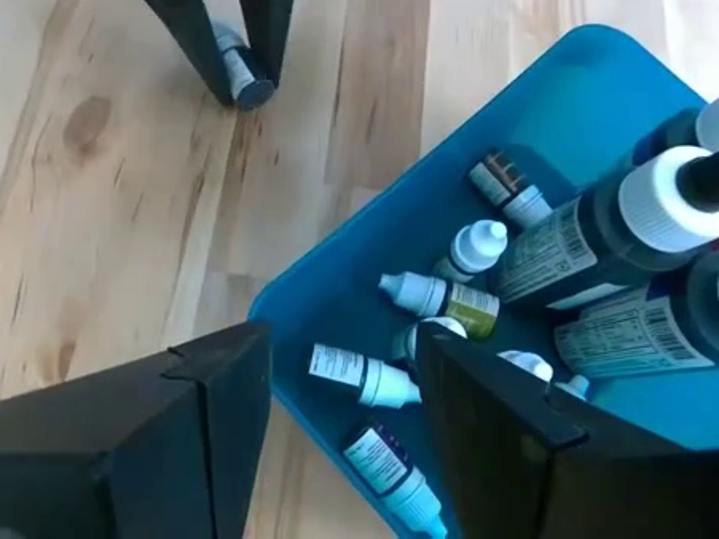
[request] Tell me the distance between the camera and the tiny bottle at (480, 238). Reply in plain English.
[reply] I'd say 18.8 cm.
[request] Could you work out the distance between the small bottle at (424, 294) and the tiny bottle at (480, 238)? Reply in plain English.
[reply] ~3.0 cm
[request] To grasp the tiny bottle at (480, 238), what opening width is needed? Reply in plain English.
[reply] 1.7 cm
